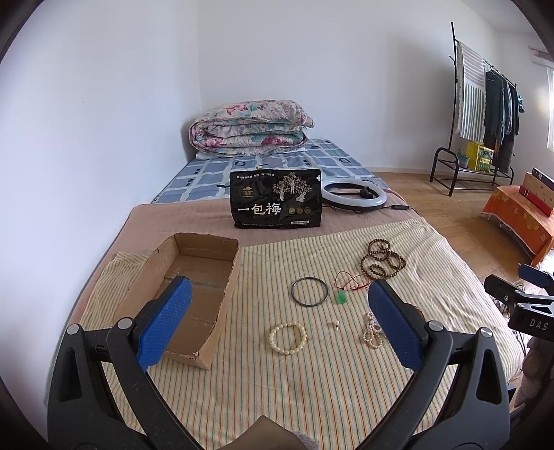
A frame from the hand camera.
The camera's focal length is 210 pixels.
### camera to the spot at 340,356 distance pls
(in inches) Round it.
11 in

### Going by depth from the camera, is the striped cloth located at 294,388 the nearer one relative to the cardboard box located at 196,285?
yes

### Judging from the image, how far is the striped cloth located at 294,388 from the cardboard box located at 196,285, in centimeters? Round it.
27 cm

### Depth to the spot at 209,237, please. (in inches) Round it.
17 in

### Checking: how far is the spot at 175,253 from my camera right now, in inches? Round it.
18 in

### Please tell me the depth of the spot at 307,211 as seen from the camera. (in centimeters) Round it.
55 cm

